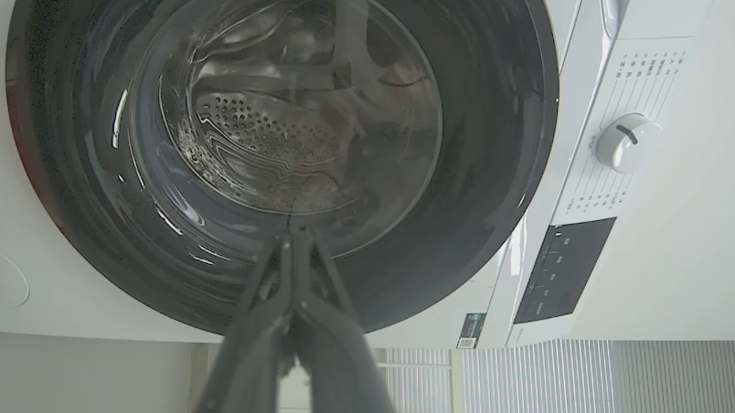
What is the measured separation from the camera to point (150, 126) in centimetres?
46.3

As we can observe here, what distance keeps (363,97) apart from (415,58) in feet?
0.222

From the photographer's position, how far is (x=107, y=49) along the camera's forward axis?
37.6 centimetres

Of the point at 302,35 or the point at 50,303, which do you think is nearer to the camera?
the point at 302,35

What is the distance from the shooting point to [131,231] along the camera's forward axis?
1.503ft

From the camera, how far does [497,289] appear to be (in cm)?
58.5

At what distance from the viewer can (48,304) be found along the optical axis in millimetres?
546

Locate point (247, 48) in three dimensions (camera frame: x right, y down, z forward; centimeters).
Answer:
(-12.3, -16.1, 45.0)

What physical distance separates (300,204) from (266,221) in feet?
0.159

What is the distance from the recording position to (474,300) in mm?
590

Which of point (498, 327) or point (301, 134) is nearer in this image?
point (301, 134)

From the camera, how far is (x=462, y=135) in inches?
17.68

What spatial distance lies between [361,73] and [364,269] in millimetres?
214

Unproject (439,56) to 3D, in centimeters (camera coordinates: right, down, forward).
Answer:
(6.2, -13.3, 41.4)

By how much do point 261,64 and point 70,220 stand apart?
25.9cm

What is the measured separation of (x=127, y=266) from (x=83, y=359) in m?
0.640

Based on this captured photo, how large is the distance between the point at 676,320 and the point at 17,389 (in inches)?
42.11

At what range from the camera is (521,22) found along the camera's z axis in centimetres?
38.5

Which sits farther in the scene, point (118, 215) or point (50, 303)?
point (50, 303)

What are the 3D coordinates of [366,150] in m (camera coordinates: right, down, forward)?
(-0.003, -0.062, 0.508)

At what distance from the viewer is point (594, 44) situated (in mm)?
435
